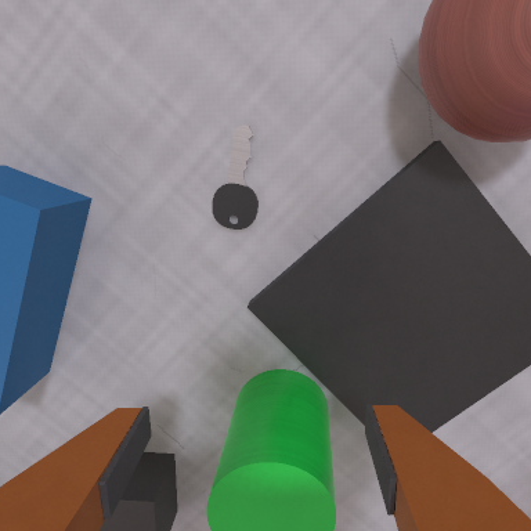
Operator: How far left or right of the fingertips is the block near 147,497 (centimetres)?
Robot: About 5.1 centimetres to the left, I think.
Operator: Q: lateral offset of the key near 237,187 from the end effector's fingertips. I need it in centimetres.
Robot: It's 1.1 centimetres to the left.
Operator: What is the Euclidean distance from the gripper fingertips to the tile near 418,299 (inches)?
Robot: Around 3.2 inches, I'd say.
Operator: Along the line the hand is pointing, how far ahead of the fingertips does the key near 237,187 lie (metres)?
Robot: About 0.051 metres along the axis.
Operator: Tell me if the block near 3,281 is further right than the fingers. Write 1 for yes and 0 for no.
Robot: 0
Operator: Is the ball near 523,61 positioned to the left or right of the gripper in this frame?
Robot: The ball near 523,61? right.
